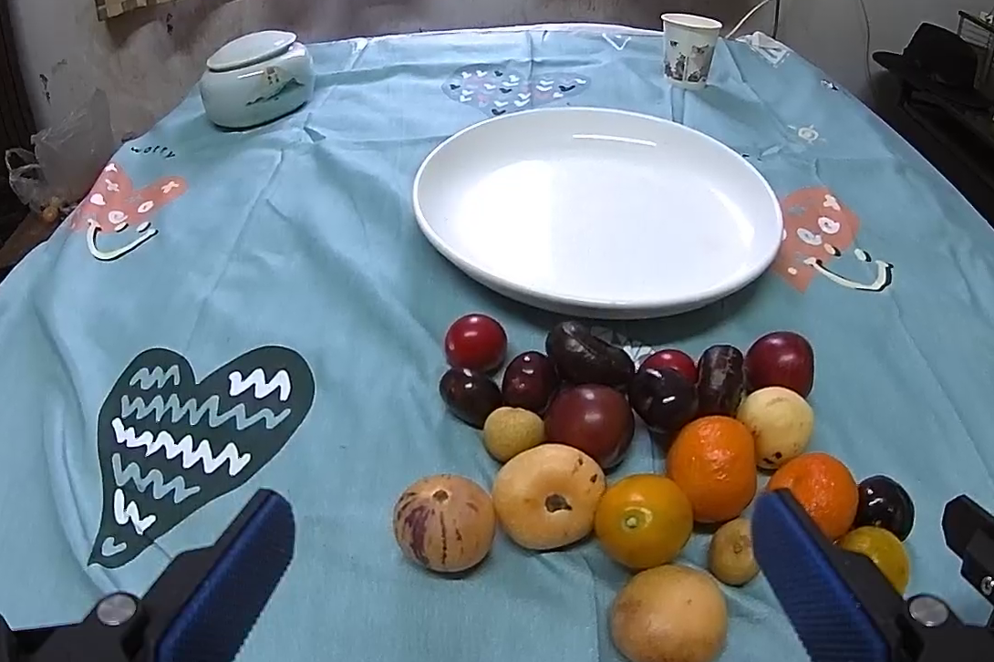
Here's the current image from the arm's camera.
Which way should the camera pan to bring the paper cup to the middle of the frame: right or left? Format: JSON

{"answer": "right"}

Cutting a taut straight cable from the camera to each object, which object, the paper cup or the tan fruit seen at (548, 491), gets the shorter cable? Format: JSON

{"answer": "the tan fruit"}

